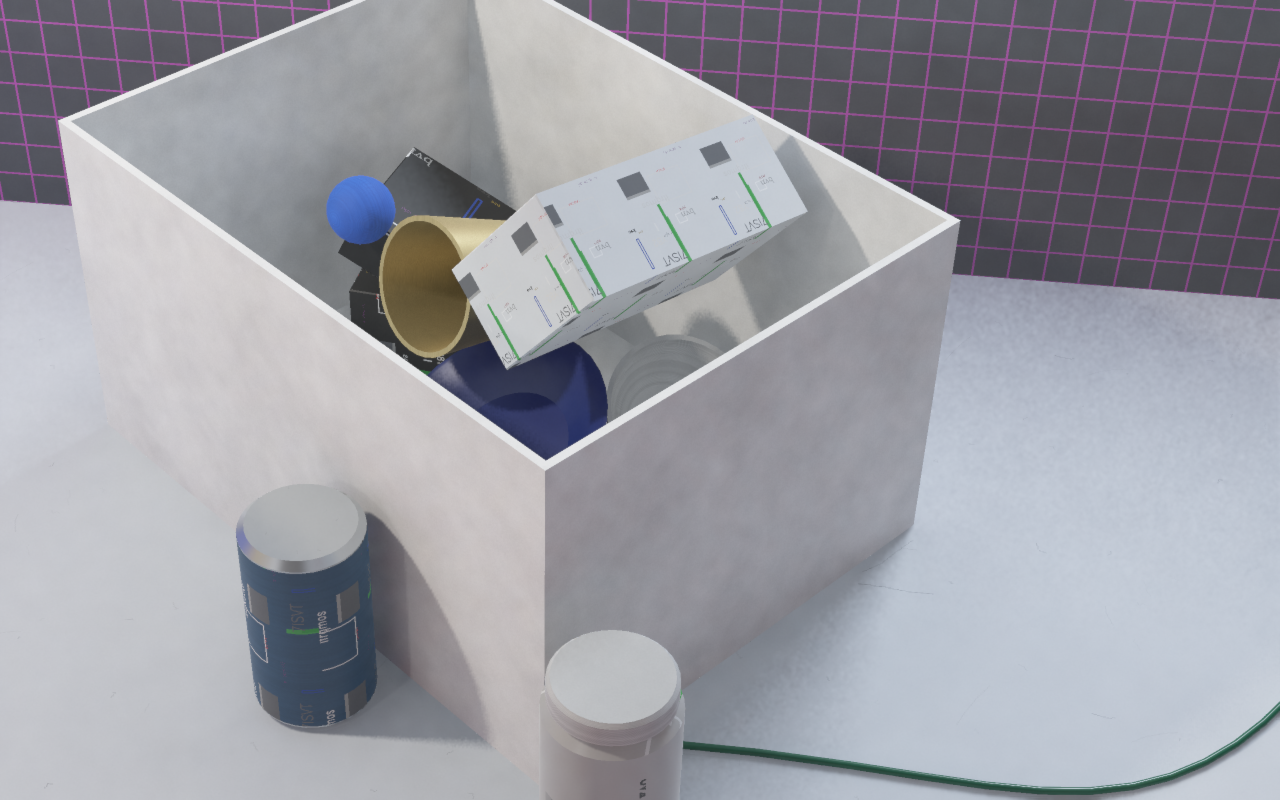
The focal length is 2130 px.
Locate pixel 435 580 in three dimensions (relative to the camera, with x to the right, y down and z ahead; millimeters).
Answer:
(-105, 93, 1091)

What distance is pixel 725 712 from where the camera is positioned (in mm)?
1151

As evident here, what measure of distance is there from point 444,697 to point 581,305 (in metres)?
0.231

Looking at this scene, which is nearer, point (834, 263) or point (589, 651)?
point (589, 651)

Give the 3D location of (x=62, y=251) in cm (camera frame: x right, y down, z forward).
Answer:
(-39.7, -10.2, 146.0)

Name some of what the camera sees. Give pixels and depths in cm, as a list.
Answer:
- ball [360, 209]: 121.8 cm
- jar [611, 720]: 96.0 cm

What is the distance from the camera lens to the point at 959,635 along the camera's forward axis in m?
1.201

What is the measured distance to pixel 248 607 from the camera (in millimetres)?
1092

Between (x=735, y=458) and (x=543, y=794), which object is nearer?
(x=543, y=794)

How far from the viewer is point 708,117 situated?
123.9 cm

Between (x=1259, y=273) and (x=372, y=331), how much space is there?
756mm

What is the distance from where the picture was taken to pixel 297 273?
1.370 metres

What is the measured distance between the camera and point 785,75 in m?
1.619

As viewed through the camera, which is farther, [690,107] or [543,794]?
[690,107]

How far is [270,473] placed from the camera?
3.871ft

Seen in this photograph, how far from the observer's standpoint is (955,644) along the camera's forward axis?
119.6cm

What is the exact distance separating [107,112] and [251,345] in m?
0.177

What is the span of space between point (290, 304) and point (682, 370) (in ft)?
0.955
